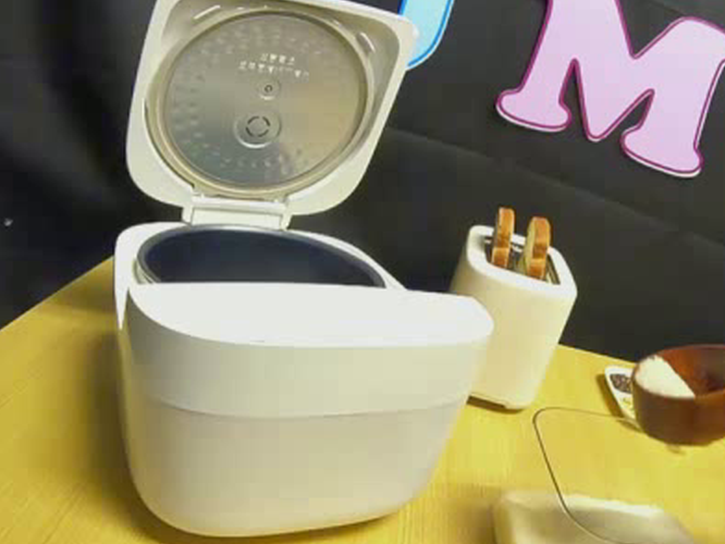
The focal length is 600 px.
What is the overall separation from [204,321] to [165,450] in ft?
0.295

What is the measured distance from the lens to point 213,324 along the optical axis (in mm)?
286

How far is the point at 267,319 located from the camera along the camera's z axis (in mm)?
300

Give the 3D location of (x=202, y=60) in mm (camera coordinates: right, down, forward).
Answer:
(-133, -206, 458)

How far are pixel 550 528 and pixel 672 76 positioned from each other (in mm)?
752

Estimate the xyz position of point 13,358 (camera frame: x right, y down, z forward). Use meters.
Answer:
(-0.343, 0.084, 0.504)

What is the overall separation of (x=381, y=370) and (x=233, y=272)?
24.1 cm

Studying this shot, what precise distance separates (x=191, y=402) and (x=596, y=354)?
0.705 metres

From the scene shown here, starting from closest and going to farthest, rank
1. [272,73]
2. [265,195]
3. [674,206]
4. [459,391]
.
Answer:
[459,391] < [272,73] < [265,195] < [674,206]

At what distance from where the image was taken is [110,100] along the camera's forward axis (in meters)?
0.769

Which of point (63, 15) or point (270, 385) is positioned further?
point (63, 15)

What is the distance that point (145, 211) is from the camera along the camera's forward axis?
0.827m

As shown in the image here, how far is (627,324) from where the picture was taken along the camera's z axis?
2.873ft

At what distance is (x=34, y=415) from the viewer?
429 millimetres

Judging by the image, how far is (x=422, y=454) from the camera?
365 millimetres

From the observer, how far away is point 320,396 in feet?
1.009

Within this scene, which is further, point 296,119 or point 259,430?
point 296,119
